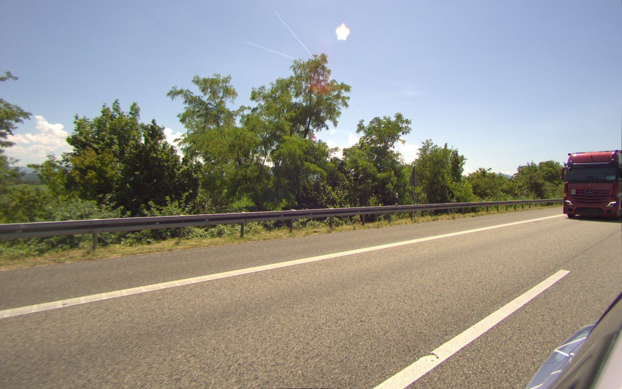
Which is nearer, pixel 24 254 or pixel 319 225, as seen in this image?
pixel 24 254

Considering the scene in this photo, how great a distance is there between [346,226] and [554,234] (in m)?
7.28

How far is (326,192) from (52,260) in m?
12.0

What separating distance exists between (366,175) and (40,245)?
15.5m

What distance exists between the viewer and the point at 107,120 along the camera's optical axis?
1370 centimetres

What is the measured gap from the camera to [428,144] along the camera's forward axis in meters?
24.0

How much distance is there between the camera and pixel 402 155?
23.2m

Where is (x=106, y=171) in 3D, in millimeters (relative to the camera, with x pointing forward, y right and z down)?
(11641, -7248, -679)

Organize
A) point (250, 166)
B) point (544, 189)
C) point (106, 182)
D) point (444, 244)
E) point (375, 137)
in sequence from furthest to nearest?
point (544, 189) → point (375, 137) → point (250, 166) → point (106, 182) → point (444, 244)

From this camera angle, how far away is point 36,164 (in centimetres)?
979

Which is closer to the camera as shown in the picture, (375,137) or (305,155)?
(305,155)

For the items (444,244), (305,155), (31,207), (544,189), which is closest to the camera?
(444,244)

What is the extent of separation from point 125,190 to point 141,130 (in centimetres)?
378

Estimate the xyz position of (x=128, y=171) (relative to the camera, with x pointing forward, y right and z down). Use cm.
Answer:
(1166, -646, -66)

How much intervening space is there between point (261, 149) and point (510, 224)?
12024mm

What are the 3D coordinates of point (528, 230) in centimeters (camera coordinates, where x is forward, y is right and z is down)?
(1217, 840, 144)

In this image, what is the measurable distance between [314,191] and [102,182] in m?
8.84

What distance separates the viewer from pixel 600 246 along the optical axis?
28.4ft

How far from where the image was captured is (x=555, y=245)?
8.82 meters

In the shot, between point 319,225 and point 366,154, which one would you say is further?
point 366,154

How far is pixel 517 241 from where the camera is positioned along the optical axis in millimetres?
9399

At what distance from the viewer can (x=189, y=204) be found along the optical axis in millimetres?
13538

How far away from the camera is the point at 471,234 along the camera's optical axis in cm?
1092
